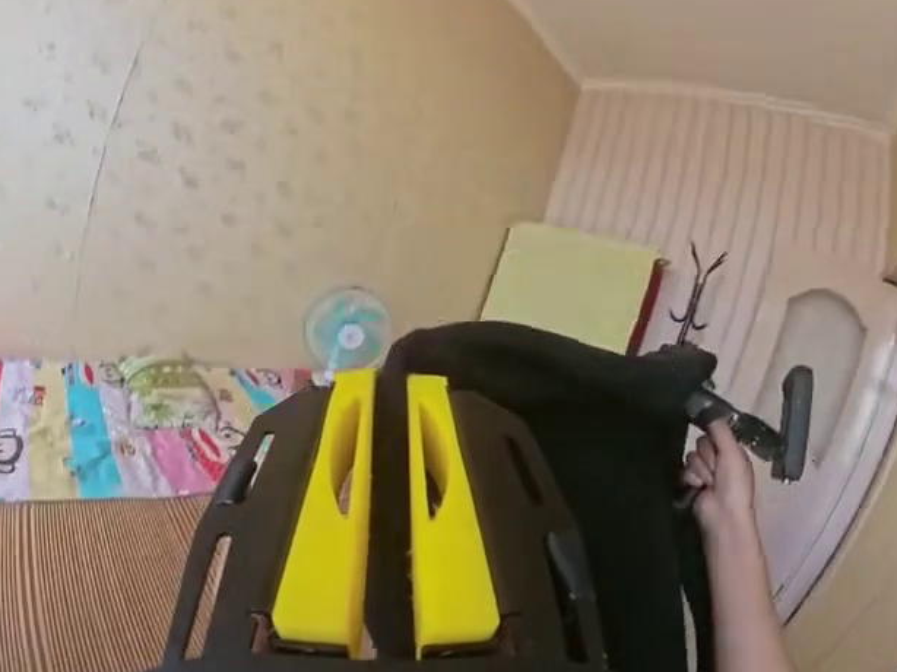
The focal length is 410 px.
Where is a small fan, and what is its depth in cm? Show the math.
Pixel: (349, 326)
Opposite edges: (306, 337), (389, 321)
Size in the image = √((389 - 306)² + (337 - 321)²) = 85 px
Physical size ≈ 41.5 cm
Distance from the camera = focal length × physical size / size in the image = 410 × 41.5 / 85 = 200.2 cm
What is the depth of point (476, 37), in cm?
218.6
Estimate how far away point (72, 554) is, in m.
0.666
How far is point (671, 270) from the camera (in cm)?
257.1
